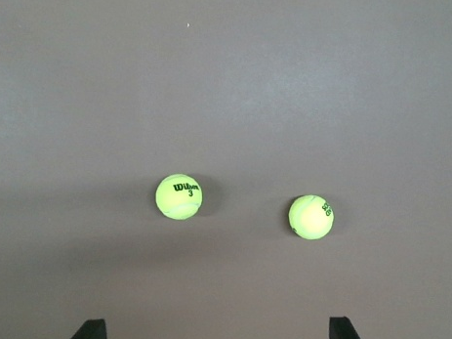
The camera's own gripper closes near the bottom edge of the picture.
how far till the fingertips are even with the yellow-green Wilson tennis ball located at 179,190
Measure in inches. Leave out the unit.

14.9

